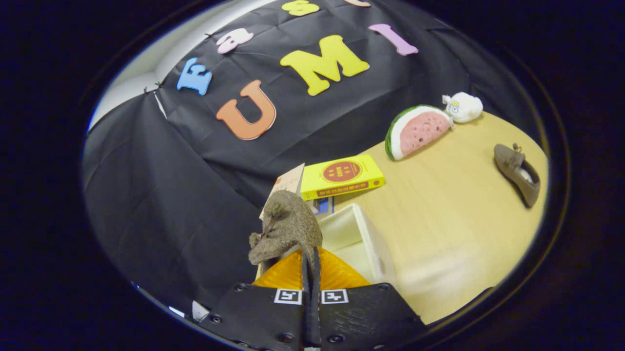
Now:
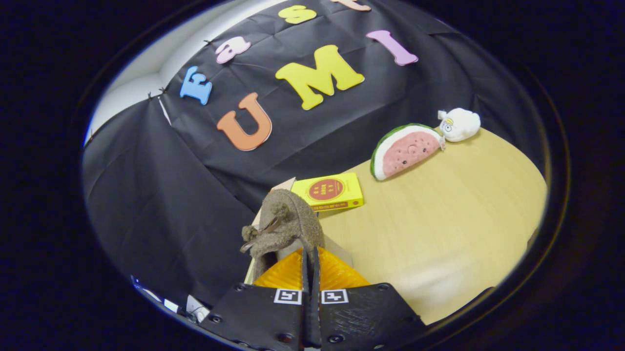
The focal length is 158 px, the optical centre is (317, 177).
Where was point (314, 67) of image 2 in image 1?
[320, 55]
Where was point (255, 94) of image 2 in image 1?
[258, 82]
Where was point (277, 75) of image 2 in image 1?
[282, 62]
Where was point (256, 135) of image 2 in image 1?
[258, 122]
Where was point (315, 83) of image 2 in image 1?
[321, 69]
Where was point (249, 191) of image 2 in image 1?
[251, 184]
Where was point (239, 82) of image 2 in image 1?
[242, 70]
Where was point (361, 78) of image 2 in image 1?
[366, 65]
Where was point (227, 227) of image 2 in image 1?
[228, 225]
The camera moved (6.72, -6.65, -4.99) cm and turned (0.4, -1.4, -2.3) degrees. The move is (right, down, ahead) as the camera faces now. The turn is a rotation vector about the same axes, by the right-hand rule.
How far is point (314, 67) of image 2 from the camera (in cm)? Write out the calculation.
In image 1: (320, 55)
Lens distortion: too large to triangulate
Estimated depth ≈ 58.4 cm
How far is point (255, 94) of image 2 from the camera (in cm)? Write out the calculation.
In image 1: (258, 82)
Lens distortion: too large to triangulate
Estimated depth ≈ 67.8 cm
